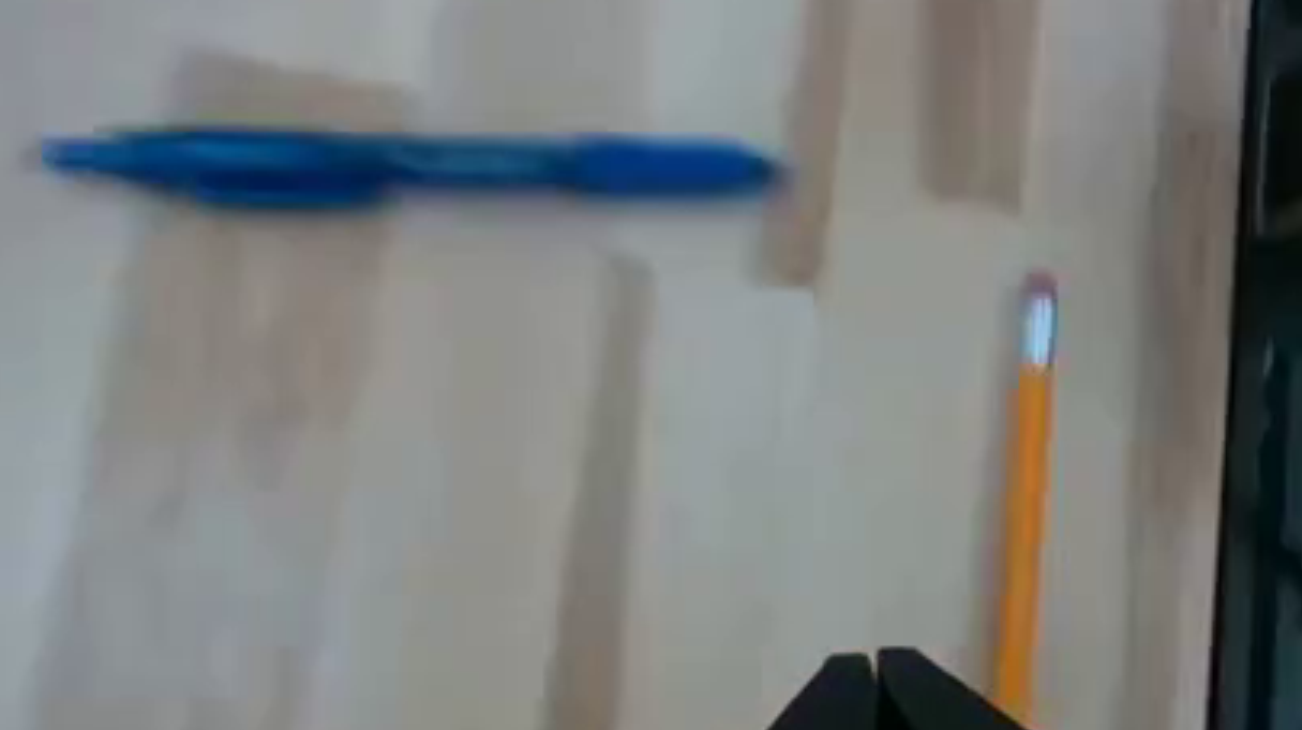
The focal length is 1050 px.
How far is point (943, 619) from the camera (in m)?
0.214
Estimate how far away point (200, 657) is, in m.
0.187
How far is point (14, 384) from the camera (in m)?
0.186
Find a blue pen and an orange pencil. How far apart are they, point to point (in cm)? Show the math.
Blue pen: pixel (413, 159), depth ≈ 20.0 cm
Orange pencil: pixel (1027, 506), depth ≈ 22.0 cm
Gap in the image plane ≈ 14.0 cm
Depth gap = 22.0 − 20.0 = 2.0 cm
Straight-line distance = √(gap in the image plane² + depth gap²) = √(14.0² + 2.0²) = 14.1 cm
